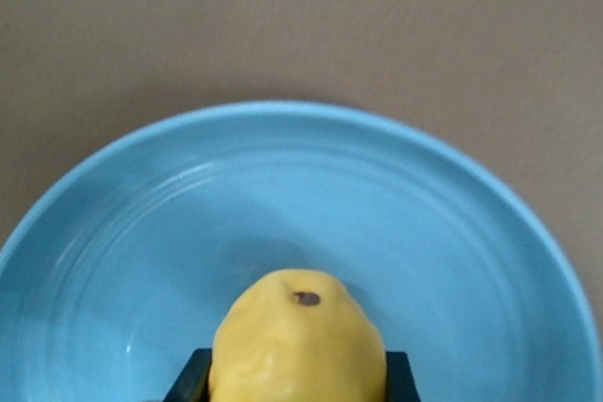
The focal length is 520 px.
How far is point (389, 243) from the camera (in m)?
0.170
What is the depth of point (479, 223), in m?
0.165
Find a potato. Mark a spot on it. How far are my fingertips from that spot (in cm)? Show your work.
Where the fingertips would meet: at (303, 379), depth ≈ 16.4 cm
Potato: at (298, 382), depth ≈ 12.9 cm
Forward = object depth - fingertip depth = 12.9 - 16.4 = -3.5 cm
Right of the fingertips ≈ 0.1 cm
Down from the fingertips ≈ -1.2 cm
Straight-line distance = √(forward² + right² + down²) = √((-3.5)² + 0.1² + (-1.2)²) = 3.7 cm
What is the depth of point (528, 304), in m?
0.168
